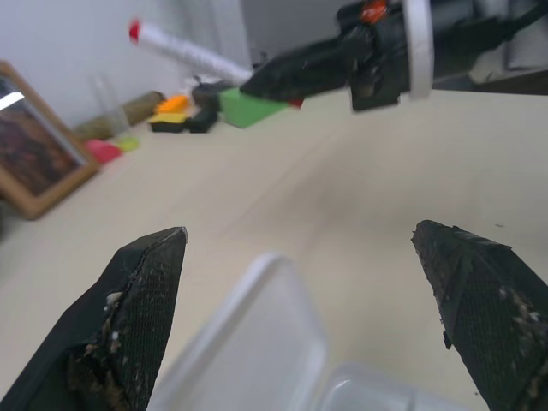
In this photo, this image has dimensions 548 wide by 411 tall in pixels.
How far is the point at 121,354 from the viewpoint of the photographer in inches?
2.39

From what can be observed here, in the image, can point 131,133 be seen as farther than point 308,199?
Yes

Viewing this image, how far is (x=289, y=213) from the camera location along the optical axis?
0.346 metres

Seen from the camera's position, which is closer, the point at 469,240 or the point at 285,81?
the point at 469,240

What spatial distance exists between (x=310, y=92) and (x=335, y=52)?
2.4 cm

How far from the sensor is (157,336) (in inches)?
3.05

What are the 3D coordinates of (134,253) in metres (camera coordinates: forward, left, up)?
(0.075, 0.031, -0.011)

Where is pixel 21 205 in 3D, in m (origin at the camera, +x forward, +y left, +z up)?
(0.414, 0.311, 0.001)

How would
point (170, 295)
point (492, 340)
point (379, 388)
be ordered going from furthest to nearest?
point (379, 388)
point (170, 295)
point (492, 340)

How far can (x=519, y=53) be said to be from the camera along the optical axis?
0.538 feet

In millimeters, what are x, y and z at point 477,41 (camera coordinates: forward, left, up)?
(164, -100, 82)

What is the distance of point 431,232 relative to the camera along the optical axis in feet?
0.311

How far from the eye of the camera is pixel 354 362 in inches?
8.32

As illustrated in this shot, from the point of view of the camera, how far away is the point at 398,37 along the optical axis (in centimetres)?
16.4

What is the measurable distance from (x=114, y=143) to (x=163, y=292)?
0.555 metres

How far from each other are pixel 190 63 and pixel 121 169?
34.6 cm

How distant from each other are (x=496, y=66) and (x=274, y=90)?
11.7 centimetres

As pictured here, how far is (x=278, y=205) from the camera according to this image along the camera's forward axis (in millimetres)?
360

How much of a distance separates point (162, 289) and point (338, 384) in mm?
164

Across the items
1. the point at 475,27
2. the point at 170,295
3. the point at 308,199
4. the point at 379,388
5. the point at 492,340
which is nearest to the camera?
the point at 492,340

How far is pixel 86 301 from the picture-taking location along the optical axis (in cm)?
6.3

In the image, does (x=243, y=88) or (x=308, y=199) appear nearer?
(x=243, y=88)

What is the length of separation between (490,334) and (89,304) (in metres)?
0.080
